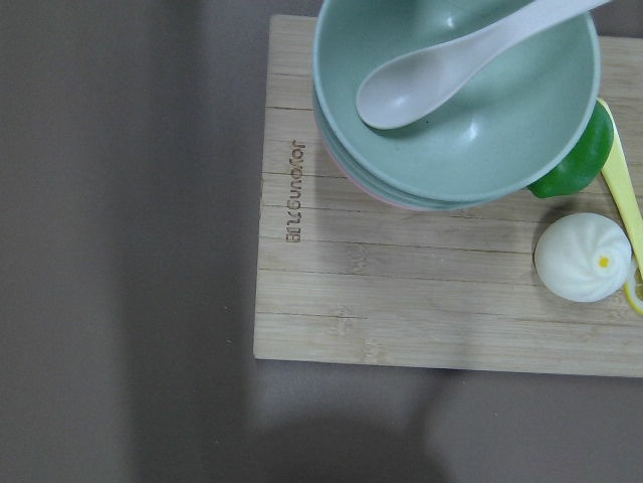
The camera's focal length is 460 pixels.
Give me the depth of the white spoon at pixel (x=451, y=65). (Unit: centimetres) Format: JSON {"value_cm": 24.7}
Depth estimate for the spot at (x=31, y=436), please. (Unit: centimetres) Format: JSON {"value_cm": 34.3}
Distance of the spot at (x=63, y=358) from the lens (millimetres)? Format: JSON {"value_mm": 340}
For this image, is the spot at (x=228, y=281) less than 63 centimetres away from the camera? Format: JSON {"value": true}
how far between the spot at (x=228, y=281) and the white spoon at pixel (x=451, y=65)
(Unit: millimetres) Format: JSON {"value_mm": 204}
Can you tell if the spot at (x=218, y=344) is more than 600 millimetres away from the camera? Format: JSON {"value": false}
